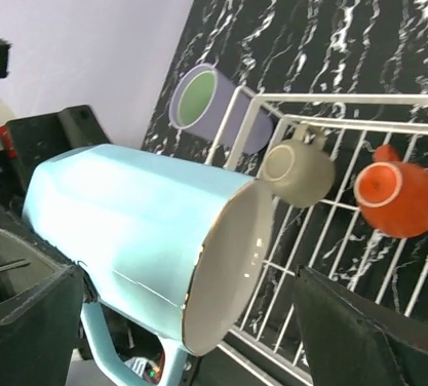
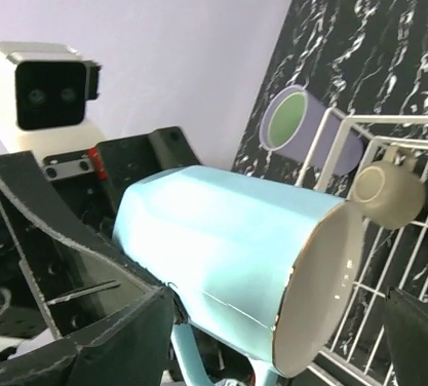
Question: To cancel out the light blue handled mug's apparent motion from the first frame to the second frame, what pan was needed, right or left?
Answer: right

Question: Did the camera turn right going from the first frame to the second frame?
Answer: no

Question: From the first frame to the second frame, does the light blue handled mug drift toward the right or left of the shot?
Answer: right

